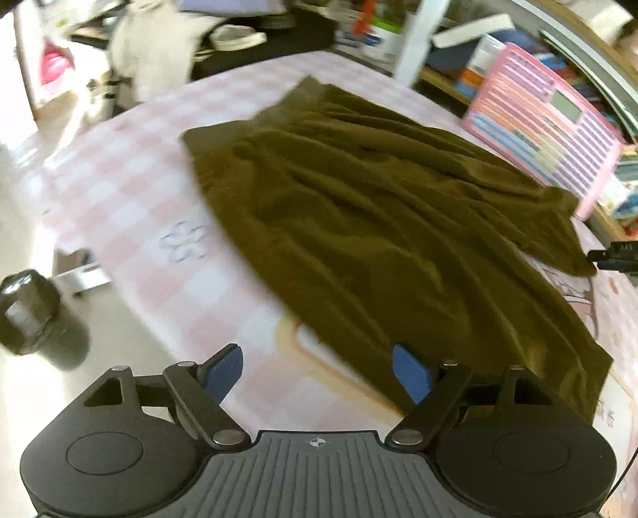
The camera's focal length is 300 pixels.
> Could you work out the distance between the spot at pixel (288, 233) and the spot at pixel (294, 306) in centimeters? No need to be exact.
about 6 centimeters
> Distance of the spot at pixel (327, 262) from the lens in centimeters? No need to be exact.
about 23 centimeters
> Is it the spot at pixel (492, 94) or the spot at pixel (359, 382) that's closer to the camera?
the spot at pixel (359, 382)
